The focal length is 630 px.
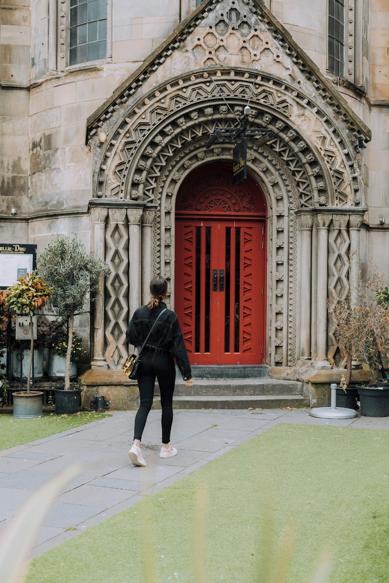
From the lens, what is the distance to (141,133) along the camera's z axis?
10273mm

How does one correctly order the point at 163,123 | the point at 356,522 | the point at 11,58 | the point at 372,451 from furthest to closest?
1. the point at 11,58
2. the point at 163,123
3. the point at 372,451
4. the point at 356,522

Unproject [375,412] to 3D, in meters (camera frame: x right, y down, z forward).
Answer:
(2.73, 1.83, 9.43)

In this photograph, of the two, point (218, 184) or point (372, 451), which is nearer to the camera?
point (372, 451)

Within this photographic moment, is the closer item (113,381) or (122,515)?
(122,515)

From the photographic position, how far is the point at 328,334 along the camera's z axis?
1062 cm

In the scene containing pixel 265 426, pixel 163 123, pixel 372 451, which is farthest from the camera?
pixel 163 123

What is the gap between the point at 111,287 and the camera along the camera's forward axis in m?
10.2

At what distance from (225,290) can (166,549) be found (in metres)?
7.35

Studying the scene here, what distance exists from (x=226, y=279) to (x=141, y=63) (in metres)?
4.11

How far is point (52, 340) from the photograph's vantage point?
1011 cm

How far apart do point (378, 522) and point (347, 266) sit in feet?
20.3

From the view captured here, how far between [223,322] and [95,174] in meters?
3.49

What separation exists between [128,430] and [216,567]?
4.44 metres

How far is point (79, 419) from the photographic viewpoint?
29.9ft

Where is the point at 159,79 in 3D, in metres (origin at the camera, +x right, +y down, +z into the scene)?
(-0.57, -3.46, 10.25)

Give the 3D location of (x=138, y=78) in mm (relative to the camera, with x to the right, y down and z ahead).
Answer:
(-911, -3457, 10156)

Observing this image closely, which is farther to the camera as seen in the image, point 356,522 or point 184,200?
point 184,200

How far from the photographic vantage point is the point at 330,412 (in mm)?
9367

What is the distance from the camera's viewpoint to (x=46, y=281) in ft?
31.6

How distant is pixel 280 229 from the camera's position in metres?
11.1

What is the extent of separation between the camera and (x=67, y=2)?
11.8m

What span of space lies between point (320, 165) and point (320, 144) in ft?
1.16
